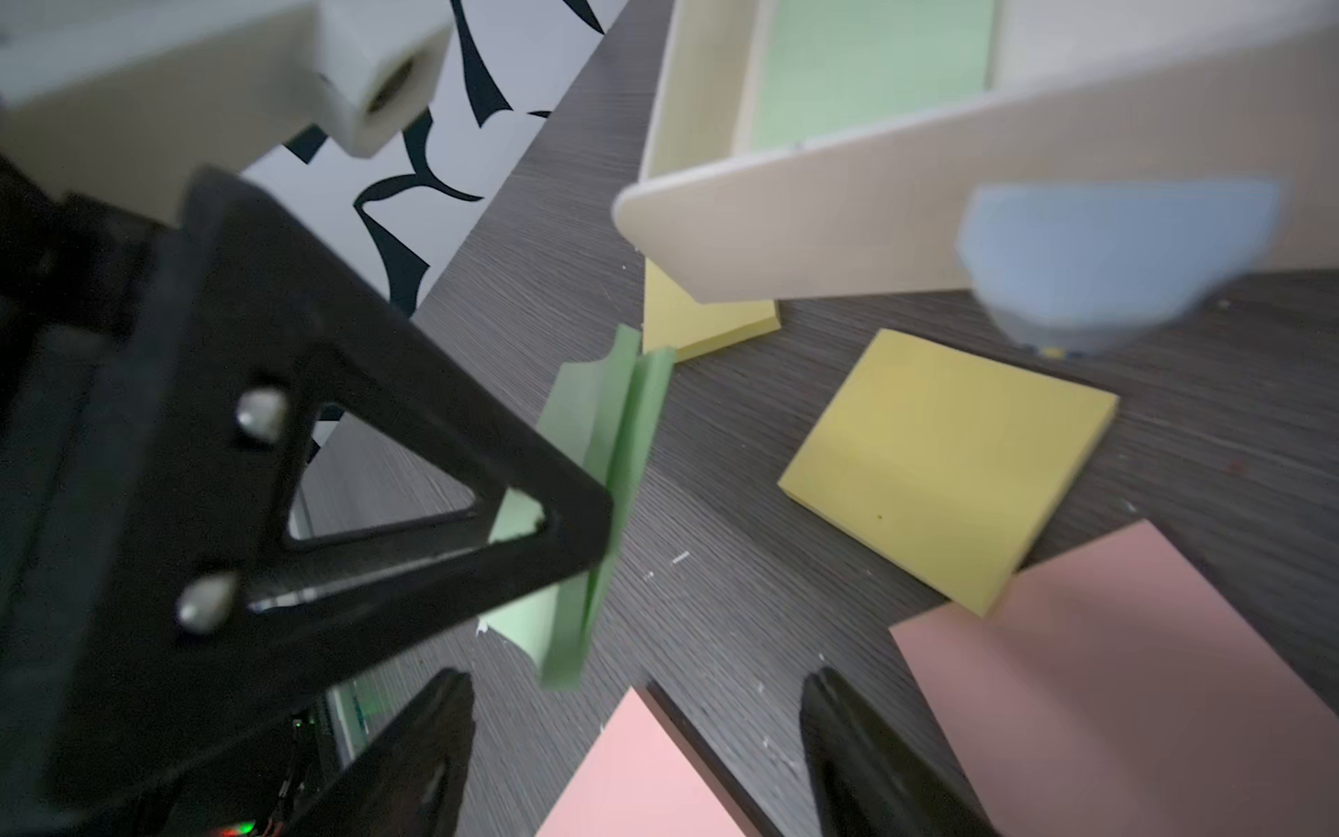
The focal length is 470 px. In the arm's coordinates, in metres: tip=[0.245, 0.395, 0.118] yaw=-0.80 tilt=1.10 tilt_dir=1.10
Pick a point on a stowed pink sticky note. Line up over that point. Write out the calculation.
Stowed pink sticky note: at (1123, 713)
Spot straight below the gripper: (800, 707)
Gap right in the picture ~ 0.086 m
Gap up in the picture ~ -0.002 m
Picture right, in the arm's axes = (cos(yaw), sin(yaw)) = (cos(-0.80), sin(-0.80)) = (0.697, -0.717)
Picture up, in the arm's axes = (-sin(yaw), cos(yaw)) = (0.717, 0.697)
Move = gap right * picture right + gap up * picture up = 0.086 * (0.697, -0.717) + (-0.002) * (0.717, 0.697) = (0.059, -0.063) m
Goal = tip + move = (0.245, 0.395) + (0.059, -0.063) = (0.304, 0.332) m
Length of the move = sqrt(0.059**2 + (-0.063)**2) = 0.086 m
Already lined up (within 0.02 m)? 0.086 >= 0.02, so no
